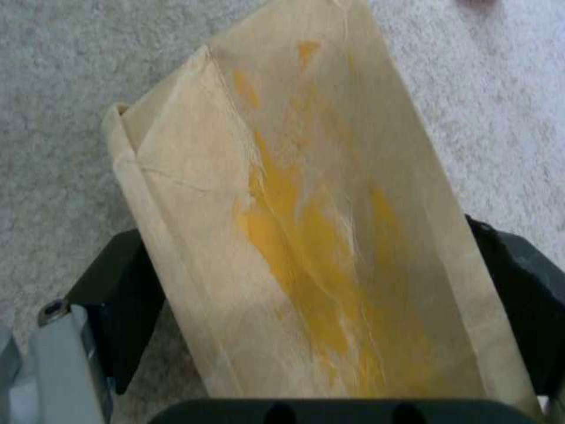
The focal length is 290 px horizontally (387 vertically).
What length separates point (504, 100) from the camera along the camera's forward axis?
0.842ft

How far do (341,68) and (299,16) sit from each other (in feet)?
0.07

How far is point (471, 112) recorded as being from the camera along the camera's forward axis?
22.8cm

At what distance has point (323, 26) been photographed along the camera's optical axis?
0.340 feet

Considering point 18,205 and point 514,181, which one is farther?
point 514,181

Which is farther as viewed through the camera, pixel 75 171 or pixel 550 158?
pixel 550 158

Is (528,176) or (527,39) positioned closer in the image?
(528,176)

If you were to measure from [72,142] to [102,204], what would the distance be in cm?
2.0

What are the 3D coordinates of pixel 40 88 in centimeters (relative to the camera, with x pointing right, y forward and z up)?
(-9.0, 10.6, 3.4)

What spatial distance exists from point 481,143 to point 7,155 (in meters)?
0.28

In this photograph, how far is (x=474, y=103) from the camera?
0.766ft

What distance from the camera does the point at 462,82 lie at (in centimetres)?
23.3

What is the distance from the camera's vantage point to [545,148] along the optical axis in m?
0.27

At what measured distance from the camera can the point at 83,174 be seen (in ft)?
0.35

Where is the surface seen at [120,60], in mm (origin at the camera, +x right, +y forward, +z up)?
(-68, 119, 48)

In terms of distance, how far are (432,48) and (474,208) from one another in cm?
10.0

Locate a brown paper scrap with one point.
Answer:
(306, 235)

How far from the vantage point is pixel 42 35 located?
109 millimetres
